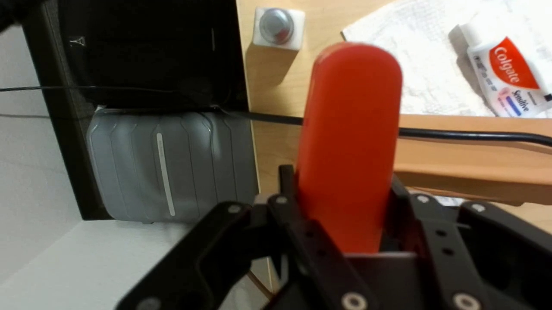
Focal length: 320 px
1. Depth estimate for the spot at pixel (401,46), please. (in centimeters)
24.2 cm
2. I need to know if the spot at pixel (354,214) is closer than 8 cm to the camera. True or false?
false
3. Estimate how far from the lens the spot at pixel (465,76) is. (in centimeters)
25.1 cm
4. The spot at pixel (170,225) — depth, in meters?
1.043 m
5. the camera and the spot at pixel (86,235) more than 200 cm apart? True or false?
false
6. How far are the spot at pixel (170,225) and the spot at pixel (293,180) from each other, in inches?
38.9 in
